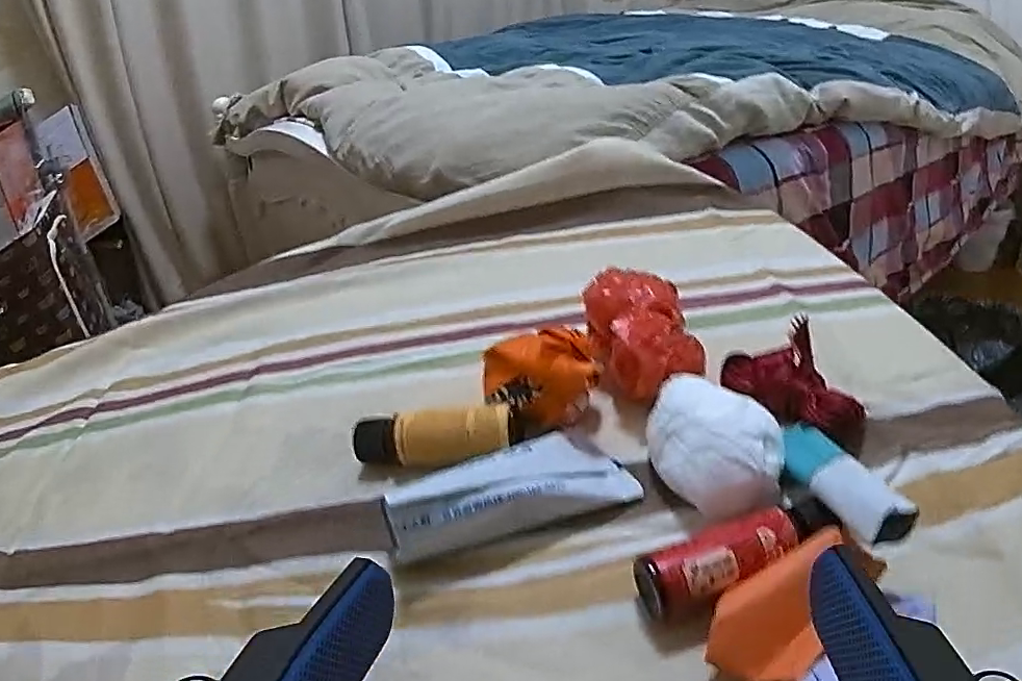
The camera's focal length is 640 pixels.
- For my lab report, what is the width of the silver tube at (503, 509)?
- 3.1 cm
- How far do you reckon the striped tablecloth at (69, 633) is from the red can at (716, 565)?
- 26.2 cm
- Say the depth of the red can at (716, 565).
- 18.7 cm
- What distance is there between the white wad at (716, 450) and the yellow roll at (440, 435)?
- 10.8 cm
